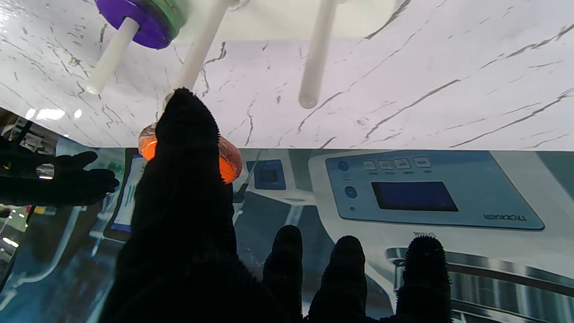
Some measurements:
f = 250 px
**Question:** Guess how far pixel [502, 189] is from the lens. Answer in mm.
**Answer:** Around 416 mm.

**Question:** From the camera's point of view, is pixel [440, 120] more than 110 mm away? Yes or no?
**Answer:** Yes.

**Question:** Which of pixel [219, 92] and pixel [523, 283] is at the greater distance from the camera?
**Answer:** Pixel [523, 283].

**Question:** How far from the camera would you say pixel [373, 153] is (mm)?
**Answer:** Around 548 mm.

**Question:** depth of pixel [558, 166]
Answer in mm.
**Answer:** Around 397 mm.

